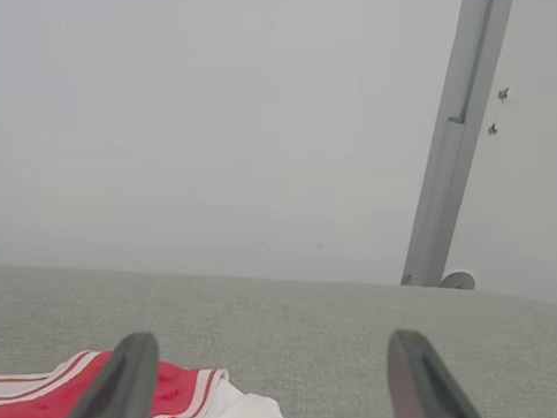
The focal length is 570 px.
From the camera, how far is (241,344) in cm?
38.0

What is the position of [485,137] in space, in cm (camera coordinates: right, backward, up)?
(23.3, -65.3, 7.8)

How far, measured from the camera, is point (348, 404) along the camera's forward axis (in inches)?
13.17

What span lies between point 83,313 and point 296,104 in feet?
0.973

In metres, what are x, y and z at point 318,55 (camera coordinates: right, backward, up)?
(0.038, -0.553, 0.144)

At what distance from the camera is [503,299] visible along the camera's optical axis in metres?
0.493

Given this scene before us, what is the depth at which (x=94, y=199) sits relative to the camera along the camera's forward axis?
0.604 metres

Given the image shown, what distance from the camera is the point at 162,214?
61.8cm

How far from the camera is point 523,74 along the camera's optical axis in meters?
0.623

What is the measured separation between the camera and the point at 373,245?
0.652m

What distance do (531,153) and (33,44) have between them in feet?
1.781

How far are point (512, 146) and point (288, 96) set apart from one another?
10.87 inches

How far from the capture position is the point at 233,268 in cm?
65.1

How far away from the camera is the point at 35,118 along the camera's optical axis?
22.12 inches

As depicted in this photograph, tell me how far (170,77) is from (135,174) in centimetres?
10.9

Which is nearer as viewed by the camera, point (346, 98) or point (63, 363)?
point (63, 363)

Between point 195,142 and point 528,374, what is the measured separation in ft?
1.219

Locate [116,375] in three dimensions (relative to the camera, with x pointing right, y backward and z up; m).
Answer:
(-0.026, -0.091, -0.028)

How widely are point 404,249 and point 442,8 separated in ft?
0.848

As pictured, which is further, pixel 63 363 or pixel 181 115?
pixel 181 115
